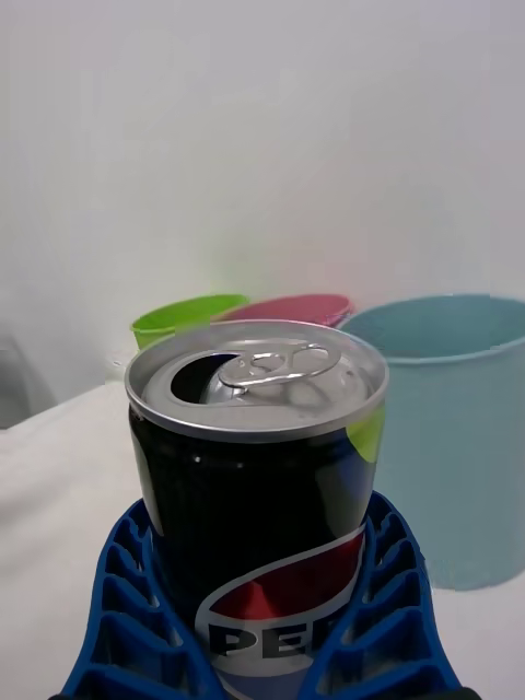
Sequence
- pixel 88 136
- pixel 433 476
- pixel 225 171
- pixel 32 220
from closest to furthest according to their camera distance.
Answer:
pixel 433 476 < pixel 225 171 < pixel 88 136 < pixel 32 220

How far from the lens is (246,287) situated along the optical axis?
618 millimetres

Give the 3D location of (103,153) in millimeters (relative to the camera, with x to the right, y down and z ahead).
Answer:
(-253, -327, 697)

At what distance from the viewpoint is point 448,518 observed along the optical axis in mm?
348

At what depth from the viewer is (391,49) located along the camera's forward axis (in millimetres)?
386

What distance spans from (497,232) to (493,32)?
6.11 inches

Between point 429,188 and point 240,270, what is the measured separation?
11.07 inches

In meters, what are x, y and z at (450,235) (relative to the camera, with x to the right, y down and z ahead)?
(0.185, -0.113, 0.412)

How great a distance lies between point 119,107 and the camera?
632mm

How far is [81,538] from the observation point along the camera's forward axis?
20.78 inches

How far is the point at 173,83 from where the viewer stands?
553mm

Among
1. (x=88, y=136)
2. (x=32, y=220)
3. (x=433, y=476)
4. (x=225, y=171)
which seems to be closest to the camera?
(x=433, y=476)

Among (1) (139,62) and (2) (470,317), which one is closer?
(2) (470,317)

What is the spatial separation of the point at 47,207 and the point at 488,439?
883 millimetres

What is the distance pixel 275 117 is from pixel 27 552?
0.596 m

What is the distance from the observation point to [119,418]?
2.776 feet

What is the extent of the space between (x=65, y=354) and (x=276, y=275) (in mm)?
714

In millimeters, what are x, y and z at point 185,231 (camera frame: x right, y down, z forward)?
(-110, -185, 651)

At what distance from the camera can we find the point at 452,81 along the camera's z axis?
0.364 meters

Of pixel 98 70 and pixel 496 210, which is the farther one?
pixel 98 70

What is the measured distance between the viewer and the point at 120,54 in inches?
23.17

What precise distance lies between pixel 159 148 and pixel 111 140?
4.49 inches

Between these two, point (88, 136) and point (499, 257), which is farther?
point (88, 136)
